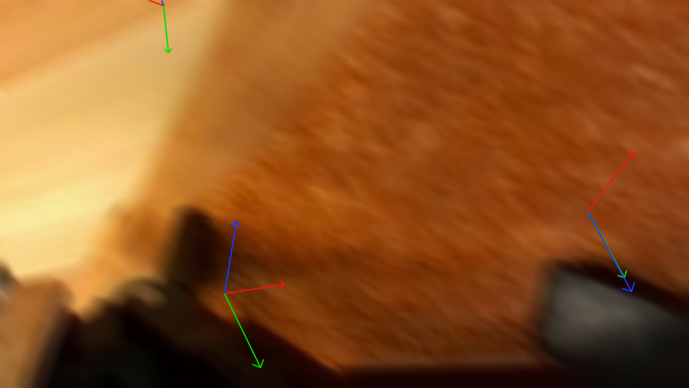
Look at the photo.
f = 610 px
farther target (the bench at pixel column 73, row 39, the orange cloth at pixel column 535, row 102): The bench.
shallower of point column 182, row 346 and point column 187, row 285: Point column 182, row 346.
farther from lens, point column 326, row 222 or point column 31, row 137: Point column 31, row 137.
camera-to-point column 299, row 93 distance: 12.8 cm.
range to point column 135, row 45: 14.0 cm.
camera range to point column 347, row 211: 13.3 cm.
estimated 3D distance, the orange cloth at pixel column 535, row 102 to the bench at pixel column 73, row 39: 10.8 cm.
